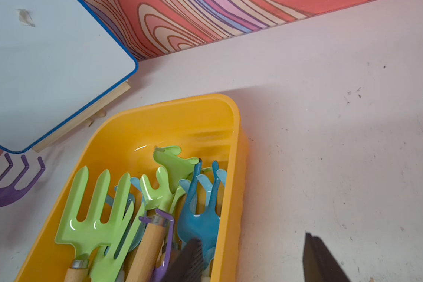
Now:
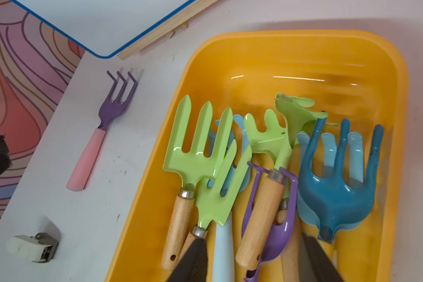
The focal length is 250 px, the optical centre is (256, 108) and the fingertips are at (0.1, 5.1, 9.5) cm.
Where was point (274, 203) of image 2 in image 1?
[154, 245]
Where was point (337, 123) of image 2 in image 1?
[210, 166]
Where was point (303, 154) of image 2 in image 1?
[185, 198]
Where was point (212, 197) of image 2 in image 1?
[106, 262]
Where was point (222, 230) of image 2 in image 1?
out of view
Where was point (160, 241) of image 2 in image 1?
out of view
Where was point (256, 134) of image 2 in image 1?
[151, 192]
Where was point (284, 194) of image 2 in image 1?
[166, 236]
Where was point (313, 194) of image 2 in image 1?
[191, 230]
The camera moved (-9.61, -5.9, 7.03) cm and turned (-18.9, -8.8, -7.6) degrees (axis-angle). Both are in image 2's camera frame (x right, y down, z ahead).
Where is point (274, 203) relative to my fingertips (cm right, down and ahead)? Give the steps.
In image 1: (154, 245)
Lens distortion: small
Without the rotation = (154, 245) rotated by (18.9, 8.8, 7.6) degrees = (195, 138)
Shift in x = 195 - 274 = -79 px
Pixels from centre = 195 - 256 = -61 px
Depth = (focal length × move right - pixels from centre × move ahead) / shift = (250 × (-9.61) - (-61) × 7.03) / (-79) = (-2402.5 - (-428.83)) / (-79) = -1973.67 / (-79) = 25.0 cm
Right of the camera ≈ 1.8 cm
Down from the camera ≈ 8.8 cm
From the fingertips = (right, down, depth) - fingertips = (1.8, 8.8, 25.0) - (0.1, 5.1, 9.5) = (1.7, 3.7, 15.5) cm
Is that point where the fingertips would close? no
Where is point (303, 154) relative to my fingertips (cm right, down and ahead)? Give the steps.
In image 1: (185, 198)
Lens distortion: small
Without the rotation = (185, 198) rotated by (18.9, 8.8, 7.6) degrees = (223, 104)
Shift in x = 223 - 303 = -80 px
Pixels from centre = 223 - 256 = -33 px
Depth = (focal length × move right - pixels from centre × move ahead) / shift = (250 × (-9.61) - (-33) × 7.03) / (-80) = (-2402.5 - (-231.99)) / (-80) = -2170.51 / (-80) = 27.1 cm
Right of the camera ≈ 5.1 cm
Down from the camera ≈ 4.6 cm
From the fingertips = (right, down, depth) - fingertips = (5.1, 4.6, 27.1) - (0.1, 5.1, 9.5) = (5.0, -0.5, 17.6) cm
Is that point where the fingertips would close? no
